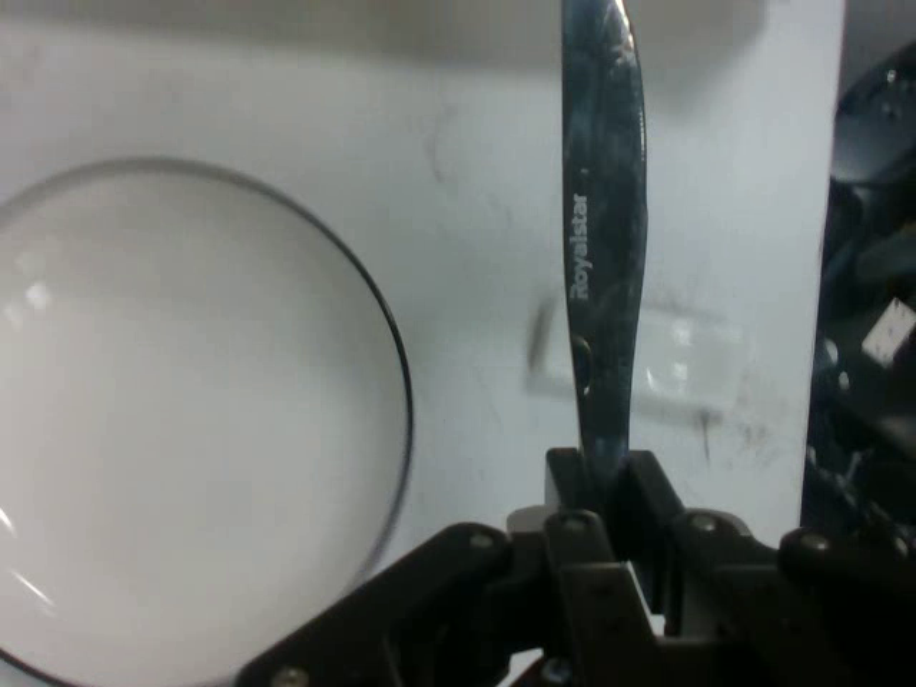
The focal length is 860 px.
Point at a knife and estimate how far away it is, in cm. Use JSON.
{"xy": [603, 75], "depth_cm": 15.4}
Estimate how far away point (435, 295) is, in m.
0.322
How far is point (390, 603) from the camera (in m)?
0.115
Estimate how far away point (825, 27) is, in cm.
33.6
